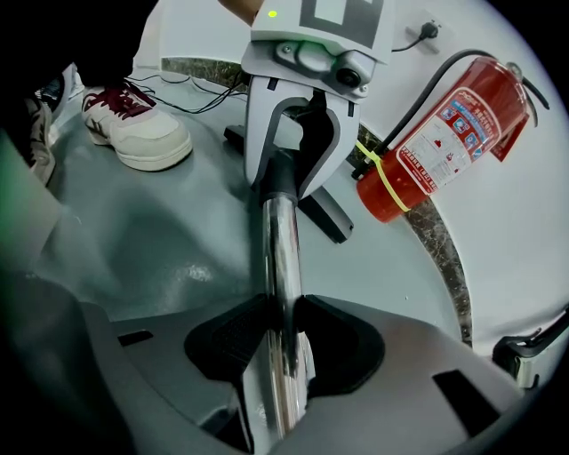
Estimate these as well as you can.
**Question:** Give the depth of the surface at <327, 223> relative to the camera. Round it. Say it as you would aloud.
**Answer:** seven inches

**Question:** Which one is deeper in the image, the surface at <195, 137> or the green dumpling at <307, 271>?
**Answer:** not in this picture

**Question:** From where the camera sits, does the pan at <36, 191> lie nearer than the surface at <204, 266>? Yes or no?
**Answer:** not in view

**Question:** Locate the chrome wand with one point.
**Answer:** <282, 259>

